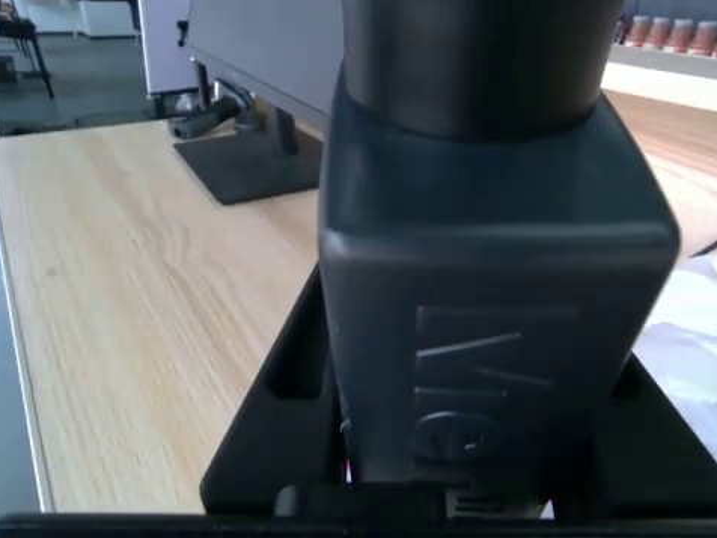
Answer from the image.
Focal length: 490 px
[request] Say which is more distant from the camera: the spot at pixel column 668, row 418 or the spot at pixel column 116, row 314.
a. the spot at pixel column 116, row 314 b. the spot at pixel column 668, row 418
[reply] a.
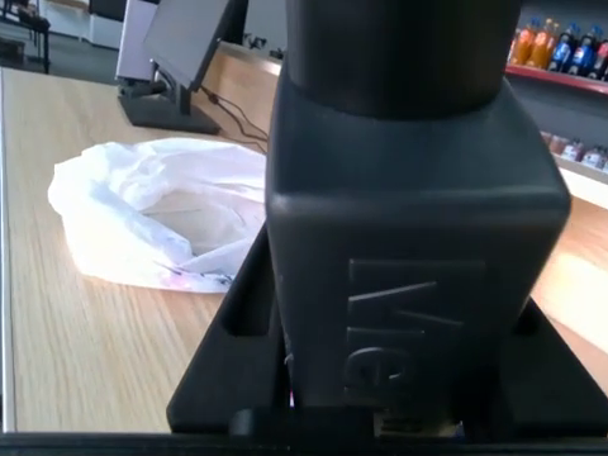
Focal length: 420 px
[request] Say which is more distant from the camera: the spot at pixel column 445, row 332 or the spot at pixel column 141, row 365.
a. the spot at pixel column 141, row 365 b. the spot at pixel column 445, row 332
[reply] a.
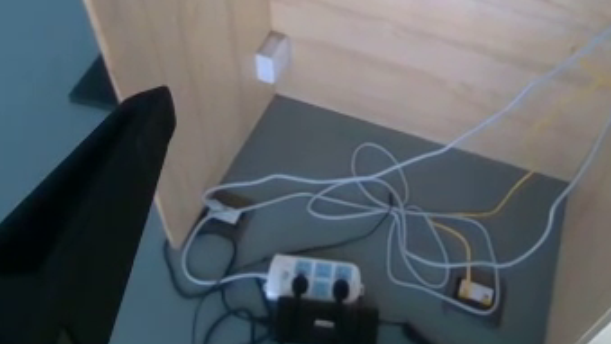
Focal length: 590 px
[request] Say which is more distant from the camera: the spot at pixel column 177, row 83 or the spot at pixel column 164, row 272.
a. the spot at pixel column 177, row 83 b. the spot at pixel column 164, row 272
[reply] b.
